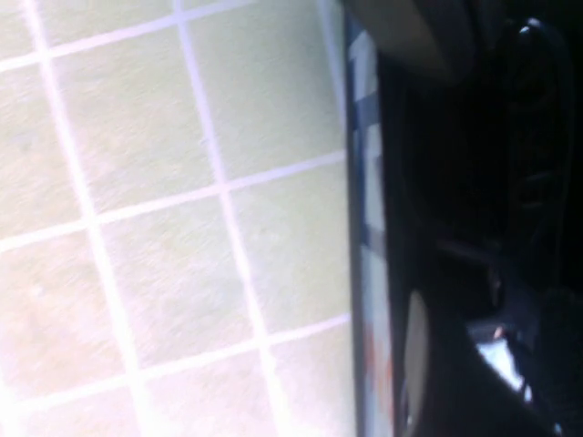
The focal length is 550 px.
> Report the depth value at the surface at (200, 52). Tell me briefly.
15.5 centimeters or so.
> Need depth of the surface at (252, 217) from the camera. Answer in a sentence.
The depth is 16.0 centimeters.
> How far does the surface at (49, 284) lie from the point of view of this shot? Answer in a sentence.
I'd say 16.2 centimeters.
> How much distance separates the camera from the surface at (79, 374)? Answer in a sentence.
It's 16.5 centimeters away.
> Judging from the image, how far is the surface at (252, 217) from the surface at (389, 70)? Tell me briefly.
Around 5.9 centimeters.
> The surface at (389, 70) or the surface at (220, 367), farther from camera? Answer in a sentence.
The surface at (220, 367) is more distant.
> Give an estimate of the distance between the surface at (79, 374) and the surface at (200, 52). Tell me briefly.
Close to 10.1 centimeters.
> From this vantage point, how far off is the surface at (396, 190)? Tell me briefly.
About 12.6 centimeters from the camera.
